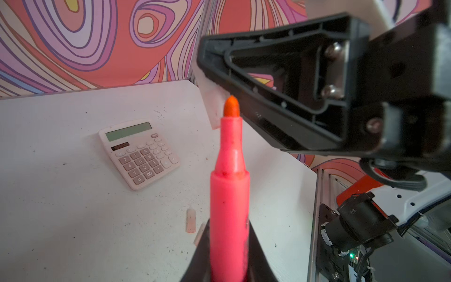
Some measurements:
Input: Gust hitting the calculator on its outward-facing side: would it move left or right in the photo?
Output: Right.
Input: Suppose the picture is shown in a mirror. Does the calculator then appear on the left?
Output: No.
